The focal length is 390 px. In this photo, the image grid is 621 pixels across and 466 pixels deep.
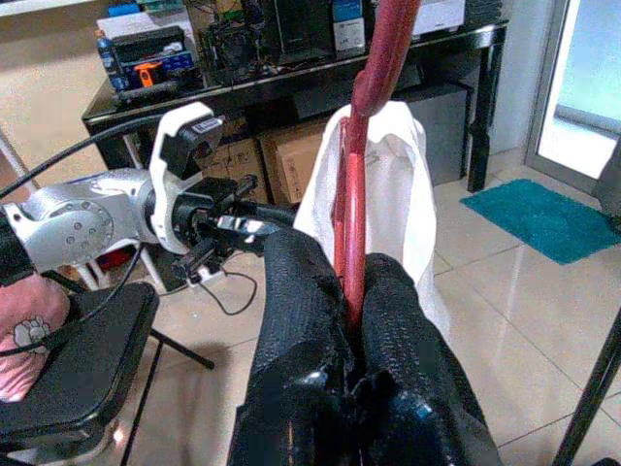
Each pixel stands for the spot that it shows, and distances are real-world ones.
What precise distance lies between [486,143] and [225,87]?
950 millimetres

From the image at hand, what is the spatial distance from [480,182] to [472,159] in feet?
0.308

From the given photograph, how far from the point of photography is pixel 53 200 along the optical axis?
0.291 m

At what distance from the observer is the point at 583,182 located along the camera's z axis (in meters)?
1.408

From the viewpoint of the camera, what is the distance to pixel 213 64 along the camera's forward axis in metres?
1.283

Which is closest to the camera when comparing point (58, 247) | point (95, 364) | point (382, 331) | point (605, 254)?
point (382, 331)

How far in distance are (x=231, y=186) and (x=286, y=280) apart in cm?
23.9

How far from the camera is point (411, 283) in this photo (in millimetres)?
83

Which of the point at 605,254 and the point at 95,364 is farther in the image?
the point at 605,254

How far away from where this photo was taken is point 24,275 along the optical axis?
0.295 m

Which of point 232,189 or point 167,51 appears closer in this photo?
point 232,189

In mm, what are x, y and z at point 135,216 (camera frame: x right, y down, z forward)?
(-144, -10, 315)

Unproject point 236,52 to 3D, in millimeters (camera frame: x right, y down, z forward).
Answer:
(-242, -552, 1222)

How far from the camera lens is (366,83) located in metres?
0.078

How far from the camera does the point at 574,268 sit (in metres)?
1.142

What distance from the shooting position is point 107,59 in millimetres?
1183

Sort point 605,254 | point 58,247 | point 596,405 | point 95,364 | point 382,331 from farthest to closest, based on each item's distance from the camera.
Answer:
point 605,254 > point 95,364 > point 596,405 > point 58,247 > point 382,331

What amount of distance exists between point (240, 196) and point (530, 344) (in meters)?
0.977

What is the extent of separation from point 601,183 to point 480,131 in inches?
16.74

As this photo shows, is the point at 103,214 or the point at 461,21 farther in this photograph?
the point at 461,21

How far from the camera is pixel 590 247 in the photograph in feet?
3.904

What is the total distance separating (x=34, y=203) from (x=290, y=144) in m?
1.130

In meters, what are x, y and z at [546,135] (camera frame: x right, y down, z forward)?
(0.920, -0.365, 1.529)
